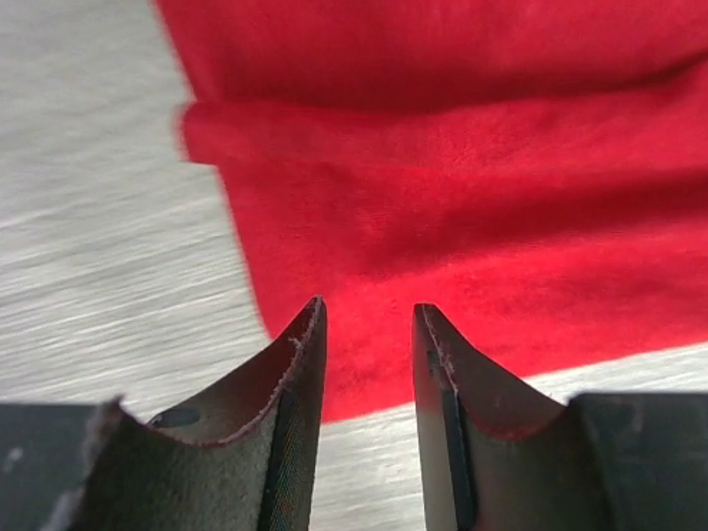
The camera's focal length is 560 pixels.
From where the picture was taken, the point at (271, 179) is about 18 cm away.
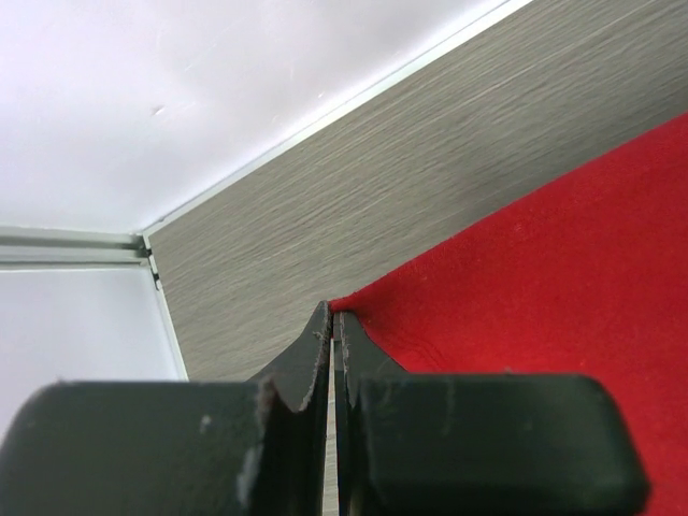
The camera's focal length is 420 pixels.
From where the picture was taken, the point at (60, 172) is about 30 cm away.
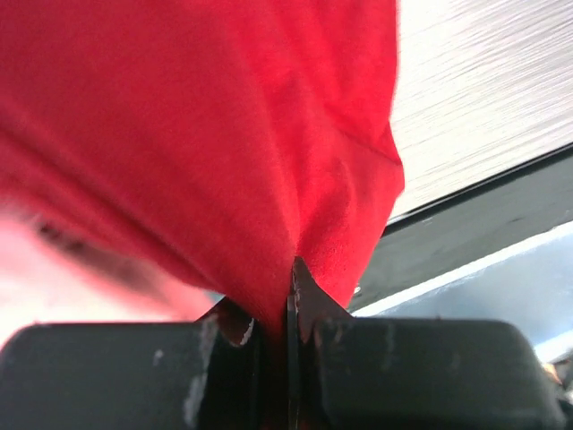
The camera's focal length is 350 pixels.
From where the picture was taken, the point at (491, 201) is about 37 cm away.
